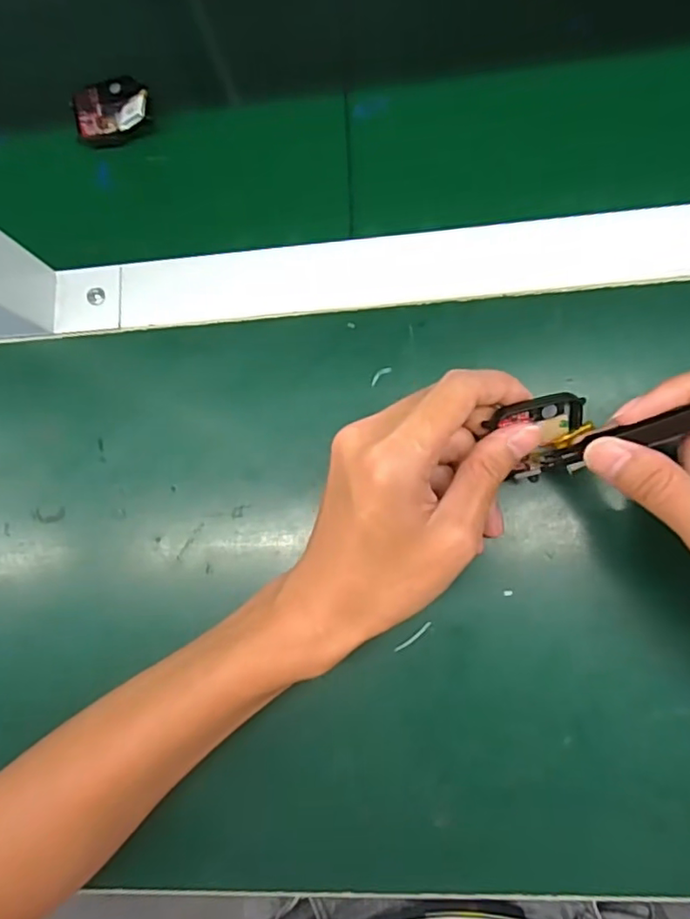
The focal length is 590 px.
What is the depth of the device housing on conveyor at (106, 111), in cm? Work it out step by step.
Edge pixels: (72, 111), (149, 111)
Physical size: about 4.6 cm
Size in the image = 149 - 72 = 77 px
Depth = focal length * physical size / size in the image = 590 * 4.6 / 77 = 35.2 cm
